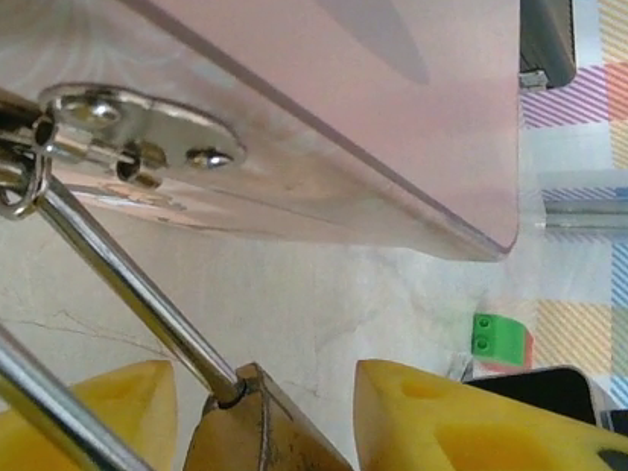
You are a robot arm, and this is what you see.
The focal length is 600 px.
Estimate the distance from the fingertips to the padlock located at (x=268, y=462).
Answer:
1.8 cm
